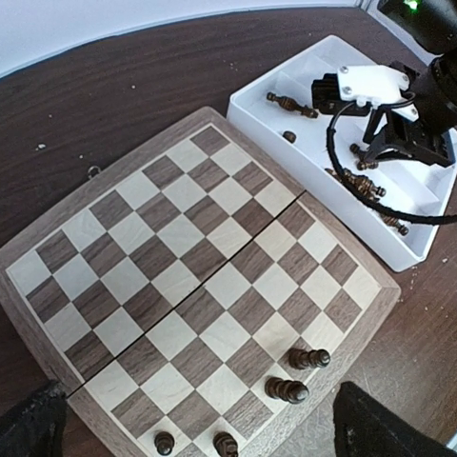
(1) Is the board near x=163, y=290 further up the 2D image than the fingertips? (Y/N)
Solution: Y
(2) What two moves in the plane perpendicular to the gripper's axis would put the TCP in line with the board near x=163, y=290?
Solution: left 0.031 m, down 0.058 m
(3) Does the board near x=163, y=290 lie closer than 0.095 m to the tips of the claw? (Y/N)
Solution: N
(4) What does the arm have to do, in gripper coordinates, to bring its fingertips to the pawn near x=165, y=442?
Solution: left 0.025 m, down 0.125 m, forward 0.055 m
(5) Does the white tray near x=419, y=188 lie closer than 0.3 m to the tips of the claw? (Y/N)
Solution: N
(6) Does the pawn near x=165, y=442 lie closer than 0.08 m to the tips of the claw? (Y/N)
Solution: N
